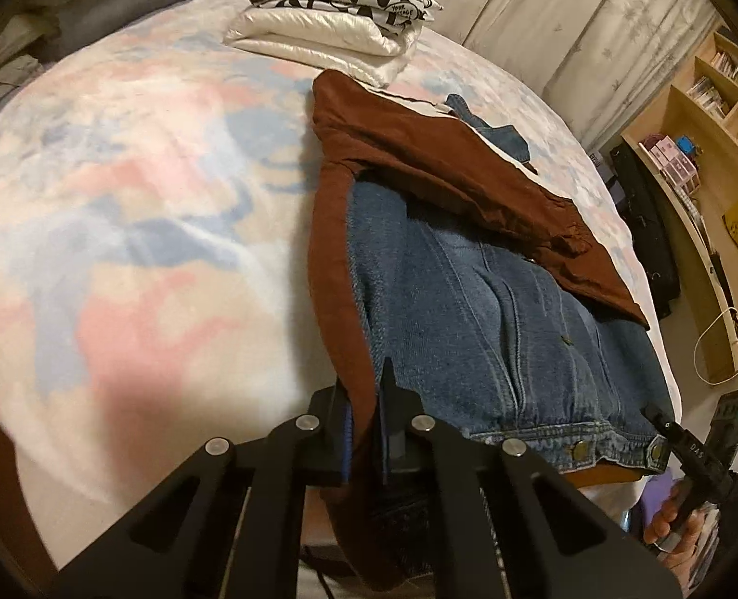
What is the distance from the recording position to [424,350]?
0.564 feet

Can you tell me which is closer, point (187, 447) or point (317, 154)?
point (187, 447)

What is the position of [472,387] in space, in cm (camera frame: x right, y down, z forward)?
(6.1, 5.2, 16.3)

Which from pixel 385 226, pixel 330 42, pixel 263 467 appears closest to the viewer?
pixel 263 467

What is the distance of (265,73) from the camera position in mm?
305

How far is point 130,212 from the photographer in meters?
0.160

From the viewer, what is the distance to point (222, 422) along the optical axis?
0.462 feet

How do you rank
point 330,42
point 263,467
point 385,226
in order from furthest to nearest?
point 330,42
point 385,226
point 263,467

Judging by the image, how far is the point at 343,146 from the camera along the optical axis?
239 mm

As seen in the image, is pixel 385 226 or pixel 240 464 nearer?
pixel 240 464

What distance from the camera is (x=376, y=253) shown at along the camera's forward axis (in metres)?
0.181

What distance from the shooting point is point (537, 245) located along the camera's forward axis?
0.325 meters

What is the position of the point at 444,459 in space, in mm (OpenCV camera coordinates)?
(19, 42, 68)

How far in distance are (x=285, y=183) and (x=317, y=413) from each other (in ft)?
0.673

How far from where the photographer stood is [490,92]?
2.381 feet

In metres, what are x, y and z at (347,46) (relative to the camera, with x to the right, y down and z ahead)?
(-0.036, -0.408, 0.353)

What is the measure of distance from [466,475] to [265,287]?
0.164 meters

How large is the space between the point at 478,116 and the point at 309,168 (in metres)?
0.508

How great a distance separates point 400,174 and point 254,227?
0.429 ft

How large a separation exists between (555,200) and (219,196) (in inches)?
19.55

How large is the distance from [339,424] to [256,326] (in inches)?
4.27

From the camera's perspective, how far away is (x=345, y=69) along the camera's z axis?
384 millimetres
